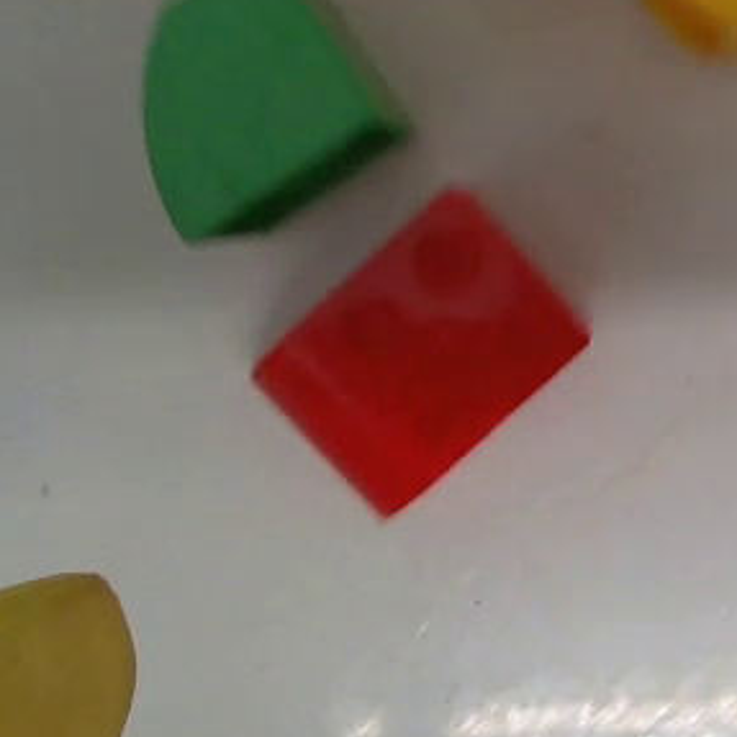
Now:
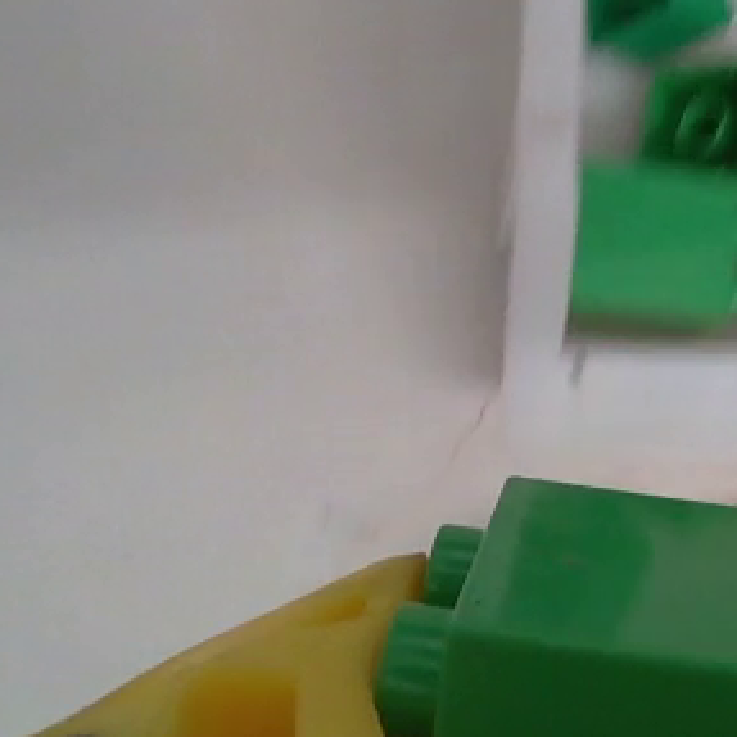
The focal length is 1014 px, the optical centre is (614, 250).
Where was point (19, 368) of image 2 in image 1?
out of view
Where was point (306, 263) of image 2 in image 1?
out of view
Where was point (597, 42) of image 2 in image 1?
out of view
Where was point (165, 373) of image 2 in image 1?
out of view
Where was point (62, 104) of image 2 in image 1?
out of view
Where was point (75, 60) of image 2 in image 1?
out of view
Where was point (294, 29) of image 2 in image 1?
out of view
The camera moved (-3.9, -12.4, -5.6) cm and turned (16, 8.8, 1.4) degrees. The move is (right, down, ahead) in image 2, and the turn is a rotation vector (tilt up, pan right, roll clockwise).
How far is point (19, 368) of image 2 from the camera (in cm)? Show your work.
In image 1: out of view, so can't triangulate
Estimated depth ≈ 22.3 cm
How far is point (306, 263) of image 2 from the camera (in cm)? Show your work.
In image 1: out of view, so can't triangulate
Estimated depth ≈ 23.9 cm
